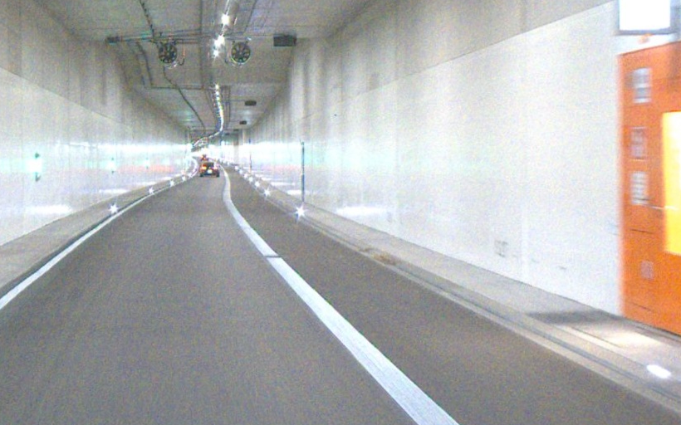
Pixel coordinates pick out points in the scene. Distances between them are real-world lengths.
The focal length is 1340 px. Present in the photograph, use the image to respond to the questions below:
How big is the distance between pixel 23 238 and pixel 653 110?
15.8 metres

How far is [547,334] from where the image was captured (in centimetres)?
1262

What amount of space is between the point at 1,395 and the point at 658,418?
4.21 metres

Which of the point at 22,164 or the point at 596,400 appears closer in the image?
the point at 596,400

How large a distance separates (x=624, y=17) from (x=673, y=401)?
12.4 feet

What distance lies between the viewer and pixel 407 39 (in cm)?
2573

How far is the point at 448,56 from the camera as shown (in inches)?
866

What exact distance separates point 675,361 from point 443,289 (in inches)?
263

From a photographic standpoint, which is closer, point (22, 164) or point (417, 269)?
point (417, 269)

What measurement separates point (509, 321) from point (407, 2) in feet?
42.0

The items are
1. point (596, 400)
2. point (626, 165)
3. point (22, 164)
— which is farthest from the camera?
point (22, 164)

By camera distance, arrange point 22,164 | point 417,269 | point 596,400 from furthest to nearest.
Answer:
1. point 22,164
2. point 417,269
3. point 596,400

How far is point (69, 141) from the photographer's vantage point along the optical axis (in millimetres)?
36033

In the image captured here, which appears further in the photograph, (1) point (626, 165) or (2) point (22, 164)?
(2) point (22, 164)

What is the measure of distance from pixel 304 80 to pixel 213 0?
22.7 m

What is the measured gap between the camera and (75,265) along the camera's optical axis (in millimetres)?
19844

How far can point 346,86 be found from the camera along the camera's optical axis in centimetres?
3591

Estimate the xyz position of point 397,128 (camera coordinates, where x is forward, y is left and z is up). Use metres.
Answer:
(27.17, -1.13, 1.62)

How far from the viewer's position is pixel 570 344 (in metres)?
12.0

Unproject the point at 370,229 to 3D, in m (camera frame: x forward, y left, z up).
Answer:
(30.36, -0.66, -0.36)

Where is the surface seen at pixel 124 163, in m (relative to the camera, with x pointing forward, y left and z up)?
(59.81, 9.75, 2.10)

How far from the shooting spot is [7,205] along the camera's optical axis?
23.6 metres

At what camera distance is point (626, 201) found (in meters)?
13.5
